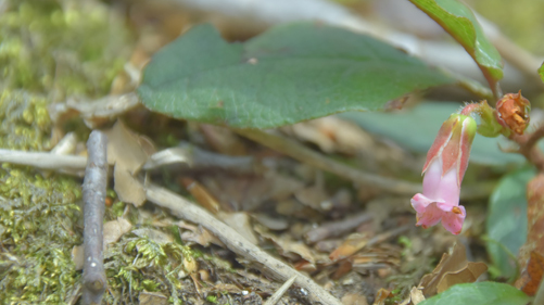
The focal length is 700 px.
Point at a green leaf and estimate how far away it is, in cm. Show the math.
Location: (279, 75)
Edges: (142, 81), (446, 75)
Size in pixels = √((446 − 142)² + (81 − 75)²) = 304 px
Physical size ≈ 4.6 cm
Depth = focal length × physical size / size in pixels = 700 × 4.6 / 304 = 10.6 cm
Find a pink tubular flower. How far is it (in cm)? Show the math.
Location: (445, 175)
Edges: (433, 225), (459, 114)
Size in pixels = √((459 − 433)² + (225 − 114)²) = 114 px
Physical size ≈ 1.4 cm
Depth = focal length × physical size / size in pixels = 700 × 1.4 / 114 = 8.6 cm
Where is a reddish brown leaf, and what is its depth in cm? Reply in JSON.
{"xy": [541, 240], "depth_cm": 9.5}
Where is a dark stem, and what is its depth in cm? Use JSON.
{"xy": [532, 142], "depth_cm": 10.2}
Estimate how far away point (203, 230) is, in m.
0.098
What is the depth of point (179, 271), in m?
0.092
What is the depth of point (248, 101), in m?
0.101
